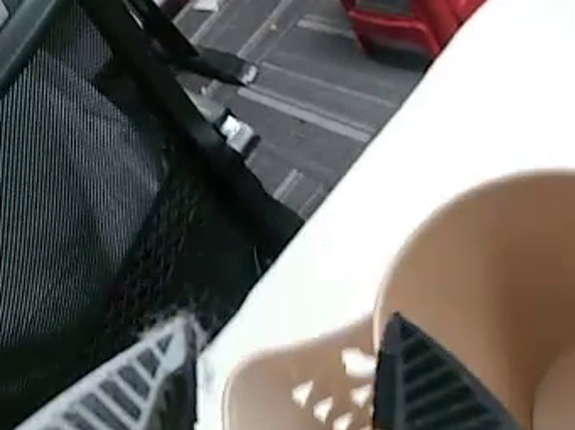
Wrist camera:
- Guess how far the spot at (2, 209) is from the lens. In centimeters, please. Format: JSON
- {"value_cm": 61.1}
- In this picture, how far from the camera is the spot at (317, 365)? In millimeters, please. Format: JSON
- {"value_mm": 267}
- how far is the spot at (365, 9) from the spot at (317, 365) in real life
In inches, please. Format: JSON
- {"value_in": 62.4}
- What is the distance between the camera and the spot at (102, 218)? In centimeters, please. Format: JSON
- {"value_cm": 69.0}
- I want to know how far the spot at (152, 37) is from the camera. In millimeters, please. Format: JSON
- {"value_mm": 2075}
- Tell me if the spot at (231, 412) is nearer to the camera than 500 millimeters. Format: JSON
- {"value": true}
